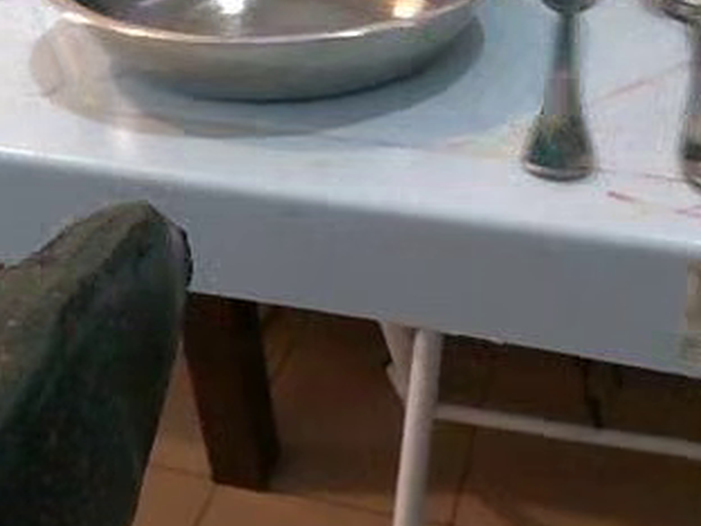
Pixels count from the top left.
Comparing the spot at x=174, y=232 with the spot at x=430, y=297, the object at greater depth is the spot at x=430, y=297.
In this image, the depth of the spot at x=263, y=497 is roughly 40.9 inches.
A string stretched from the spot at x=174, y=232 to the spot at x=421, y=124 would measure 6.8 inches.
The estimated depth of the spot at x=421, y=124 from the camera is 10.4 inches.
